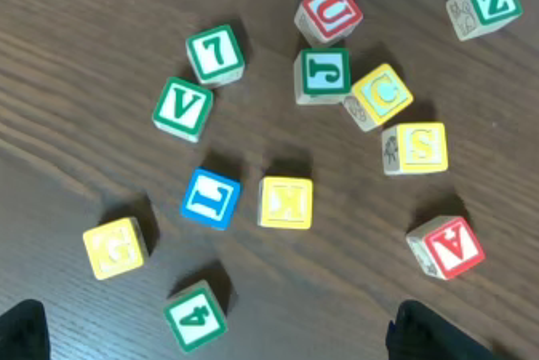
Making a two-panel strip of the pale yellow cube @ [415, 154] and the pale-yellow-topped cube @ [117, 250] arranged as they are in the photo, which panel goes on the left, the pale-yellow-topped cube @ [117, 250] or the pale yellow cube @ [415, 154]?
Options: the pale yellow cube | the pale-yellow-topped cube
Answer:
the pale-yellow-topped cube
If you cropped inward from the left edge of this photo, which would be cut off first, the pale-yellow-topped cube @ [117, 250] or the pale yellow cube @ [415, 154]?
Options: the pale-yellow-topped cube | the pale yellow cube
Answer:
the pale-yellow-topped cube
